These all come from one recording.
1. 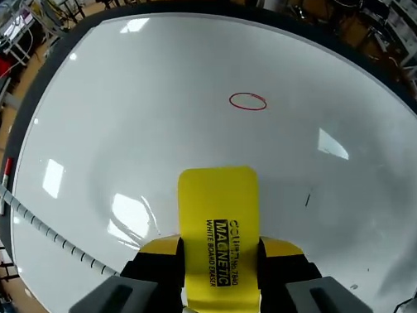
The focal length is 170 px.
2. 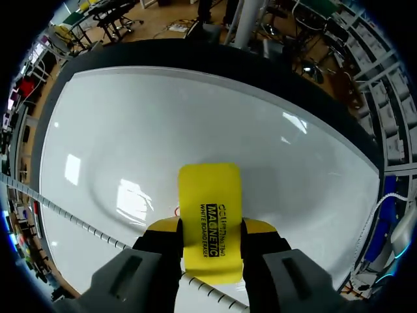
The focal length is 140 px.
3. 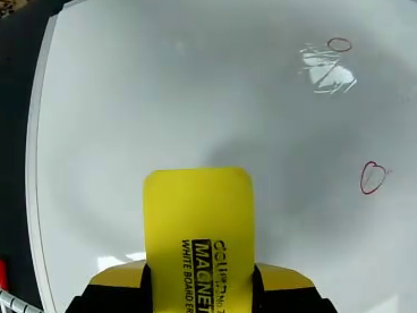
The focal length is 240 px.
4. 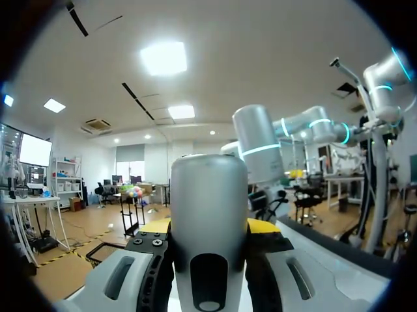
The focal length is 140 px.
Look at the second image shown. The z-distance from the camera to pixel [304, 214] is fourteen centimetres.
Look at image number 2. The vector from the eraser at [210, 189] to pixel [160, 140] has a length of eight centimetres.
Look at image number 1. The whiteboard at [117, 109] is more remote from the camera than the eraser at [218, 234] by nine centimetres.
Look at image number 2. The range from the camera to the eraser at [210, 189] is ten centimetres.
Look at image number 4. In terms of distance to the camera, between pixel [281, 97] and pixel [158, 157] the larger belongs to pixel [158, 157].
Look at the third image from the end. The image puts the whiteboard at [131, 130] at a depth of fourteen centimetres.
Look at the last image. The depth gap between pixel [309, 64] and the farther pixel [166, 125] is two hundred fifty-six centimetres.
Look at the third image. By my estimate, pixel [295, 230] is nineteen centimetres from the camera.
